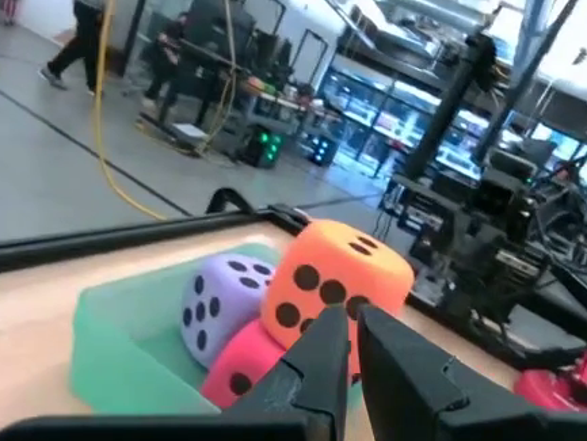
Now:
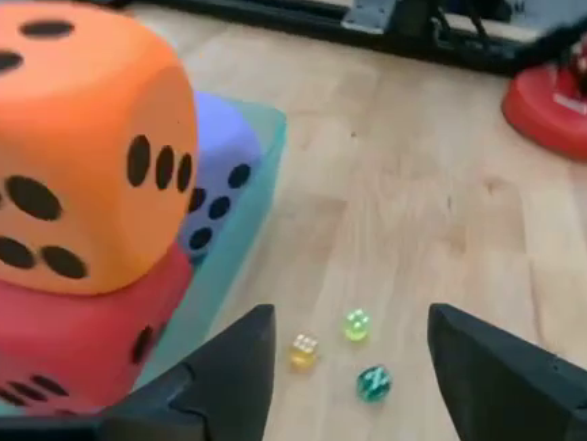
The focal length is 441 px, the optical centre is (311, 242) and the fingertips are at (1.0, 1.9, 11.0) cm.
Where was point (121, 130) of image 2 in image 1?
[401, 292]
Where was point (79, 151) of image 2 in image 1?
[391, 295]
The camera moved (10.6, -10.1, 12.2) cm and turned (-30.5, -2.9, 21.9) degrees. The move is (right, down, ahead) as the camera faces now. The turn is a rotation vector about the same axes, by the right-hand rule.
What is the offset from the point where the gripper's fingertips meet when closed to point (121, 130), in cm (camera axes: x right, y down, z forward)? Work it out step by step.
Same point in image 1: (401, 292)
Lens distortion: small
With the camera's turn undone = (401, 292) rotated by (30.5, 2.9, -21.9) degrees = (401, 1)
Parallax in x = 401 - 121 = 280 px
Pixels from centre = 401 - 311 = 90 px
Depth = (focal length * move right - pixels from centre * move ahead) / parallax = (441 * 10.6 - 90 * 12.2) / 280 = (4674.6 - 1098) / 280 = 3576.6 / 280 = 12.8 cm
Right of the camera = (x - centre x) * depth / focal length = (121 - 311) * 12.8 / 441 = -5.5 cm
Down from the camera = (y - centre y) * depth / focal length = (130 - 242) * 12.8 / 441 = -3.3 cm
Offset = (right, down, depth) - fingertips = (-5.5, -3.3, 12.8) - (1.0, 1.9, 11.0) = (-6.5, -5.2, 1.8) cm
Would the fingertips close on that exact spot? no
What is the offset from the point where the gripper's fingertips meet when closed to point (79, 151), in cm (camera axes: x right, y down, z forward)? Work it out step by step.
Same point in image 1: (391, 295)
Lens distortion: small
With the camera's turn undone = (391, 295) rotated by (30.5, 2.9, -21.9) degrees = (391, 10)
Parallax in x = 391 - 79 = 312 px
Pixels from centre = 391 - 311 = 80 px
Depth = (focal length * move right - pixels from centre * move ahead) / parallax = (441 * 10.6 - 80 * 12.2) / 312 = (4674.6 - 976) / 312 = 3698.6 / 312 = 11.9 cm
Right of the camera = (x - centre x) * depth / focal length = (79 - 311) * 11.9 / 441 = -6.3 cm
Down from the camera = (y - centre y) * depth / focal length = (151 - 242) * 11.9 / 441 = -2.5 cm
Offset = (right, down, depth) - fingertips = (-6.3, -2.5, 11.9) - (1.0, 1.9, 11.0) = (-7.3, -4.4, 0.9) cm
Would the fingertips close on that exact spot? no
